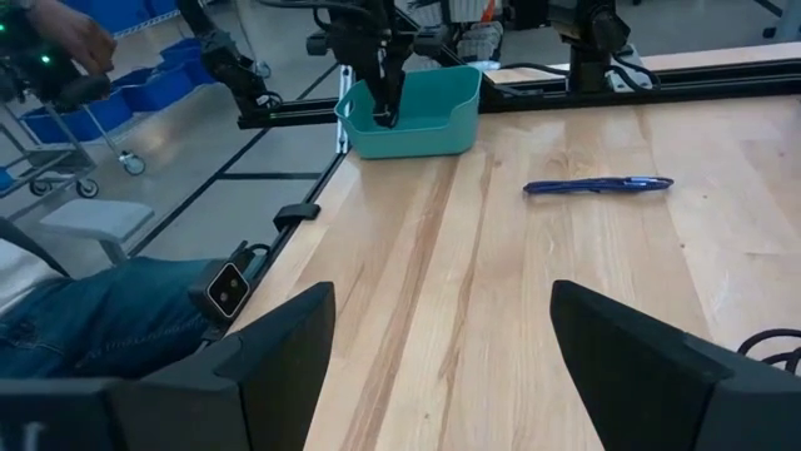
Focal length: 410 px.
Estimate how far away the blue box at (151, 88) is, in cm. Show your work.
Real span ≈ 44.9 cm
Opposite edges: (126, 101), (185, 71)
Span in pixels = √((185 − 126)² + (101 − 71)²) = 66 px
Depth = focal length × real span ÷ span in pixels = 410 × 44.9 ÷ 66 = 278.9 cm
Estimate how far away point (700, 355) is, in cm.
6.5
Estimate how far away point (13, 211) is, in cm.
217.3
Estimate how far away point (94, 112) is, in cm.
239.6
